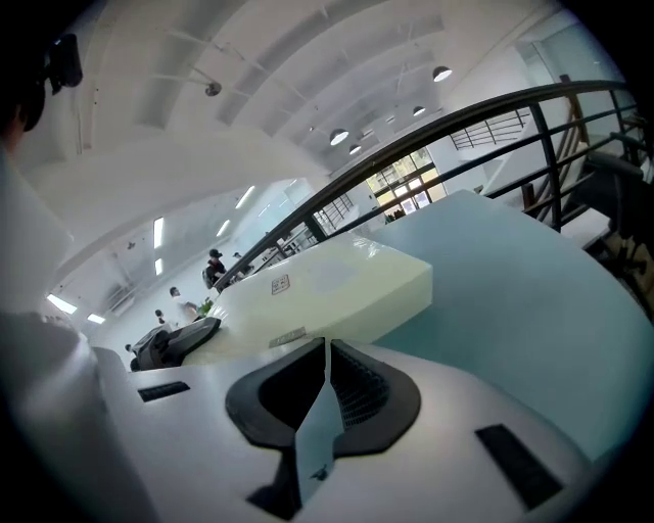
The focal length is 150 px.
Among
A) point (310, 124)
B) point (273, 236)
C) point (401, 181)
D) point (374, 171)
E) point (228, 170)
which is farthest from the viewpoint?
point (401, 181)

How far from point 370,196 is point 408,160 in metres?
2.378

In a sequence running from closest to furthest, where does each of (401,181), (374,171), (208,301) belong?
(374,171)
(208,301)
(401,181)

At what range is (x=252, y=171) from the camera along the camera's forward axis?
2.741 metres

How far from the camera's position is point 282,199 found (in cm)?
531.6

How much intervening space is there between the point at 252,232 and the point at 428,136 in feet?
20.038

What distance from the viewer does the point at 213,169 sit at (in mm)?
1944

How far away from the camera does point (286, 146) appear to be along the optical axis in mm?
3792

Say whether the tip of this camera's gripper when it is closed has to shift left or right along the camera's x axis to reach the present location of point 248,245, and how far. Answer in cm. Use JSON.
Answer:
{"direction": "left", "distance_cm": 309.3}

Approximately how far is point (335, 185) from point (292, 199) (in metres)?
5.257

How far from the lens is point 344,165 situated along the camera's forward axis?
18.543ft

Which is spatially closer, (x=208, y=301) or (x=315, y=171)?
(x=208, y=301)

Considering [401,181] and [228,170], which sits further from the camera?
[401,181]

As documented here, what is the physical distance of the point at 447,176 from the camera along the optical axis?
507 mm

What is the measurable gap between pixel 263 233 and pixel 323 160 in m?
3.688

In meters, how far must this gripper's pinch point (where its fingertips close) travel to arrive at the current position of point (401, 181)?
7.432

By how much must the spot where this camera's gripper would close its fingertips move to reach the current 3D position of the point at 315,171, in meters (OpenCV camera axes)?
(-0.465, -3.423, 5.021)

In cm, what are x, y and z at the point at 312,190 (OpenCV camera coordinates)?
(-54.0, -246.6, 490.9)

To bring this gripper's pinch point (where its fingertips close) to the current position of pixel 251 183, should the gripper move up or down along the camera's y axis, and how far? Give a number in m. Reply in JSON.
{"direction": "up", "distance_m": 1.657}

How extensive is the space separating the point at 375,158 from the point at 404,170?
276.47 inches

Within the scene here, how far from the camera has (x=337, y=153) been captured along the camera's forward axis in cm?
519.2

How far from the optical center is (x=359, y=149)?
16.488ft

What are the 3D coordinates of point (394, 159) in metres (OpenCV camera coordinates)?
(0.266, -0.414, 0.521)

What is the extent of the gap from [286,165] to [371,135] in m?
3.364

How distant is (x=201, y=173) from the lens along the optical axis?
1770 millimetres

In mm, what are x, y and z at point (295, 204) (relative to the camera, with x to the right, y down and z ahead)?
(-1178, -2142, 5361)
